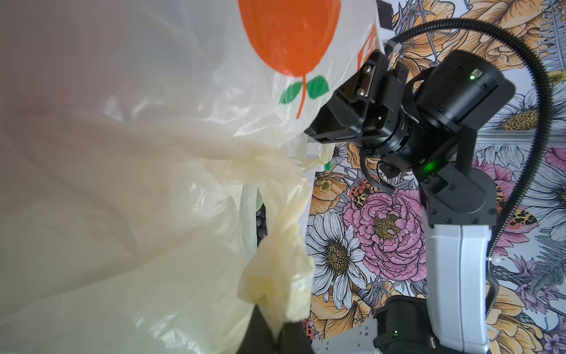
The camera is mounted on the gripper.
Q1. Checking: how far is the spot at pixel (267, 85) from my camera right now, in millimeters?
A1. 79

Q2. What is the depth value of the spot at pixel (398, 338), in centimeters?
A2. 29.3

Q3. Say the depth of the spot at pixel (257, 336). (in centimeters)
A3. 6.2

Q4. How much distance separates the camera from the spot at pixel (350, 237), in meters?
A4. 0.820

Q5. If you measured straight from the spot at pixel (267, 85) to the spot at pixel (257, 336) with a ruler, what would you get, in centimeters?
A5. 8.2

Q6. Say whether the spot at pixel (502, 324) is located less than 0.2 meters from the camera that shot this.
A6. Nope

